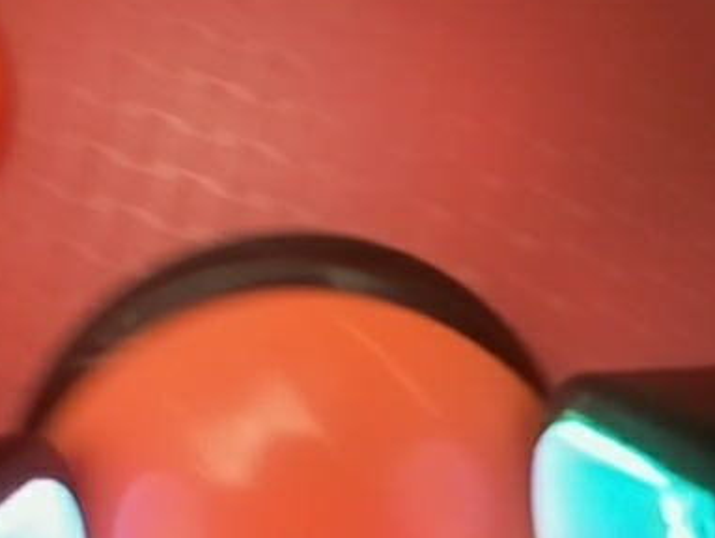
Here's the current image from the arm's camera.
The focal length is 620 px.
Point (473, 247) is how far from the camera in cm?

10.6

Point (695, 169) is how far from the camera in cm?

11.3

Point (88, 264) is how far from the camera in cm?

9.6

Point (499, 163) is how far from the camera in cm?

10.7

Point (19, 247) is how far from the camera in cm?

9.5

